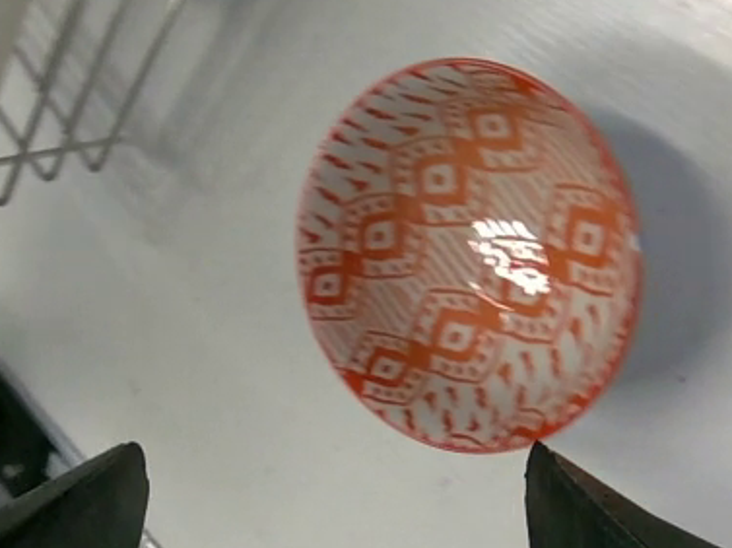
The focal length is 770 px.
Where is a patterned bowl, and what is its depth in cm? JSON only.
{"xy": [470, 257], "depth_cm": 26.9}
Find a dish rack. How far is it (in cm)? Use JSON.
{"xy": [35, 98], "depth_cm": 43.3}
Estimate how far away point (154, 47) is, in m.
0.37
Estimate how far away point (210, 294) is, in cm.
38.4
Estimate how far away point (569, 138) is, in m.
0.22
